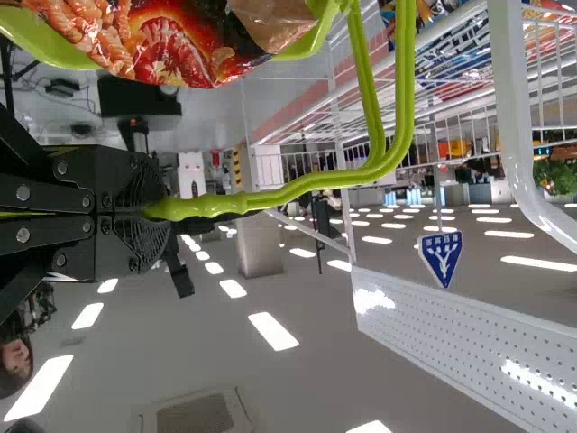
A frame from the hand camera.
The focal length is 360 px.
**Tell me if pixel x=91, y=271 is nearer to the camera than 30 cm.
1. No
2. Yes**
2. Yes

